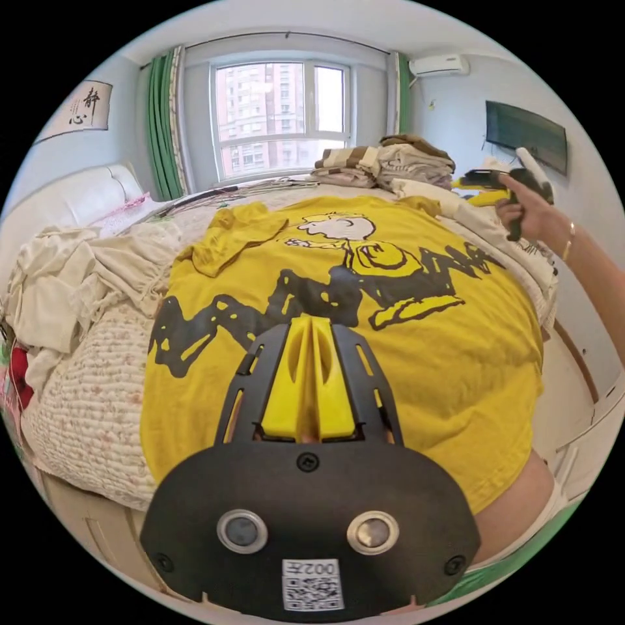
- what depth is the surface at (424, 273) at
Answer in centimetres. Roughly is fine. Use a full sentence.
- Looking through the camera, the surface at (424, 273) is about 22 centimetres away.
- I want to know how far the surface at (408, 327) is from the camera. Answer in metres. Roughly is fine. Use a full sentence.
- The surface at (408, 327) is at a depth of 0.15 metres.
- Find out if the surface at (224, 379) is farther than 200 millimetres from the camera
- No.
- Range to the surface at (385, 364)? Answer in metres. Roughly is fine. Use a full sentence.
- The estimated depth of the surface at (385, 364) from the camera is 0.13 metres.
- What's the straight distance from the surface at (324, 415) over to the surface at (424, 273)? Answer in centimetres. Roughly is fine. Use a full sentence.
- The estimated distance from the surface at (424, 273) to the surface at (324, 415) is 23 centimetres.
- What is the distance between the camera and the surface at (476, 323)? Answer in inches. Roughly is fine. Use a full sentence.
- In this image, the depth of the surface at (476, 323) is roughly 6 inches.
